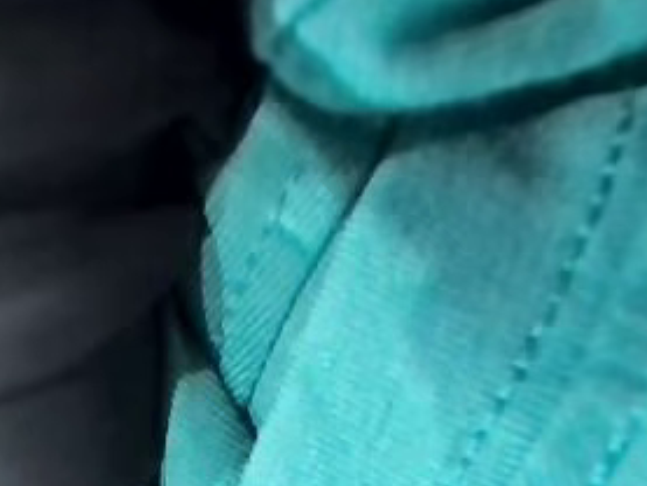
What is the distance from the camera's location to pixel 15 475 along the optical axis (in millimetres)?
65

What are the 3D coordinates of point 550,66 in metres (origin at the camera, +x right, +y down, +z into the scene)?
(0.017, -0.013, 0.063)

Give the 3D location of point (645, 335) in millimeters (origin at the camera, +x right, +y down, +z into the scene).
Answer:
(25, 7, 58)

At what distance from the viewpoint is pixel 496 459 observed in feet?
0.201

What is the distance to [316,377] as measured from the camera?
0.064 metres

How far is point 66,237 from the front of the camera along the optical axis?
0.063 m

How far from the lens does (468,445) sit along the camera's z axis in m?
0.062

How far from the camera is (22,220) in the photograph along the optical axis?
0.198 feet

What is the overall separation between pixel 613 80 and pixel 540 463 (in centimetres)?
3.0

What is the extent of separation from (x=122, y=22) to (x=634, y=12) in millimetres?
39

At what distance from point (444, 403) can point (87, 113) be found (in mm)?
39

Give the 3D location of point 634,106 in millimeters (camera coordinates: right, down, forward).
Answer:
(22, -9, 57)

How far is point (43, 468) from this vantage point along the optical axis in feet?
0.215

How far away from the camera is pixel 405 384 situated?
0.203ft

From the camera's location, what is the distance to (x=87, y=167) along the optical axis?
0.204 ft
